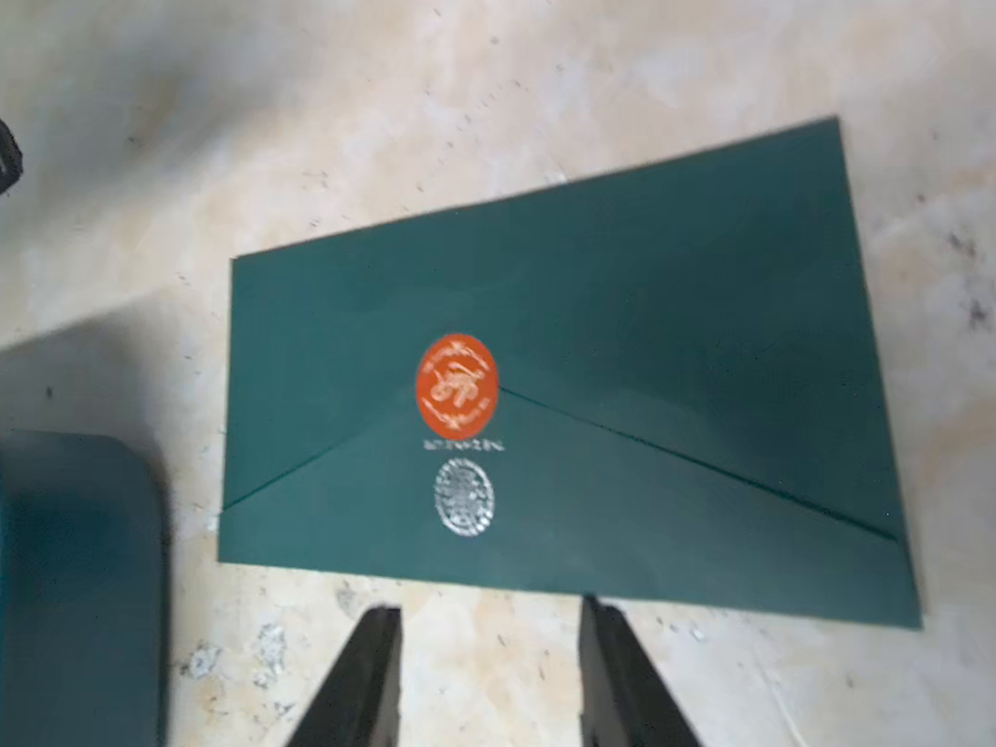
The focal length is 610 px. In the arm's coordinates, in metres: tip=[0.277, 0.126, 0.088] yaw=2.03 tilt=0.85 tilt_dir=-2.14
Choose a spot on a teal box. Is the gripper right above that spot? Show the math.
Teal box: at (69, 611)
Where the gripper would land: (617, 568)
Offset right in the image ≈ -0.169 m
Offset up in the image ≈ -0.022 m
Image right, in the arm's axes = (cos(yaw), sin(yaw)) = (cos(2.03), sin(2.03)) = (-0.443, 0.896)
Image up, in the arm's axes = (-sin(yaw), cos(yaw)) = (-0.896, -0.443)
Move = offset right × image right + offset up × image up = -0.169 × (-0.443, 0.896) + (-0.022) × (-0.896, -0.443) = (0.095, -0.142) m
New position = tip + move = (0.277, 0.126) + (0.095, -0.142) = (0.372, -0.016) m
Length of the move = √(0.095² + (-0.142)²) = 0.171 m
Lined up (within 0.02 m)? 0.171 ≥ 0.02, so no
